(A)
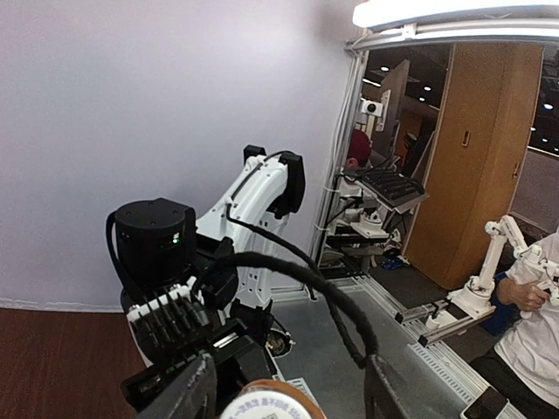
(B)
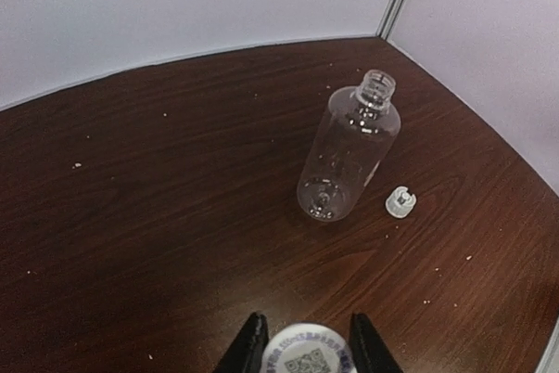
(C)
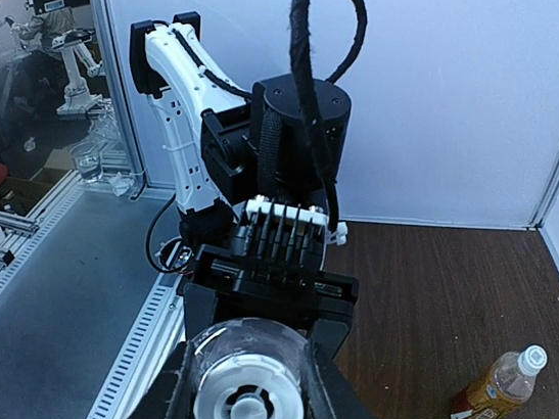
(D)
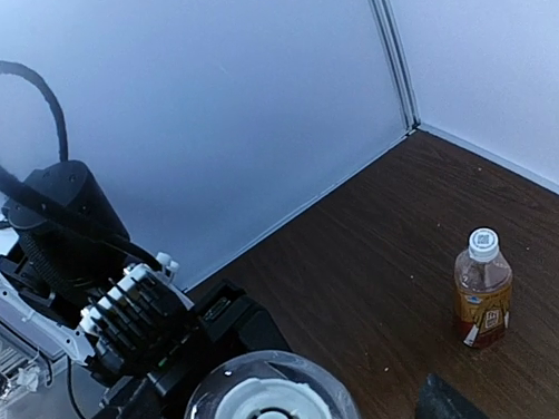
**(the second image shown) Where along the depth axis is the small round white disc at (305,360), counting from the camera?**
The camera is 79mm from the small round white disc at (305,360).

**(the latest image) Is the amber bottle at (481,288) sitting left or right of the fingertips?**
Right!

